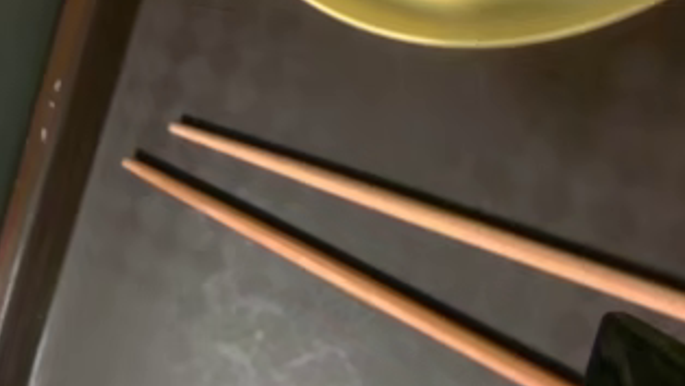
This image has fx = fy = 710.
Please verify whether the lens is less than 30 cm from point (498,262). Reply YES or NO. YES
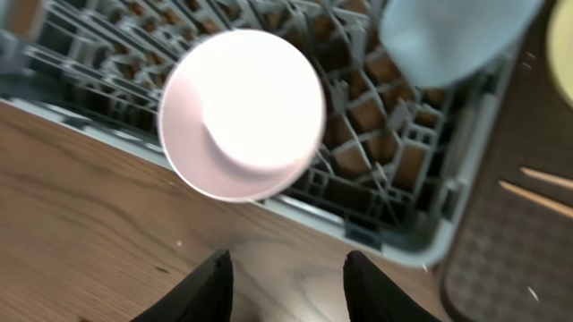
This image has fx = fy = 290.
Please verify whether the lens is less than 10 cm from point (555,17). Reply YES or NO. NO
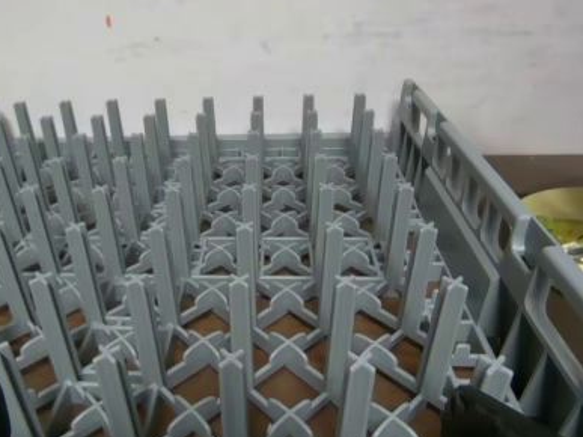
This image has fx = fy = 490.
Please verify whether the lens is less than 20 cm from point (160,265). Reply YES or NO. NO
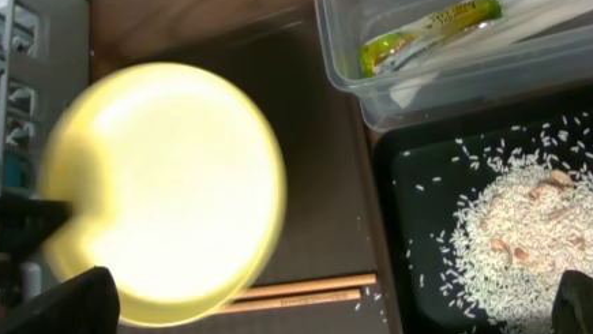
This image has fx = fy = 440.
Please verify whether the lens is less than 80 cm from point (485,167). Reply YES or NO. YES
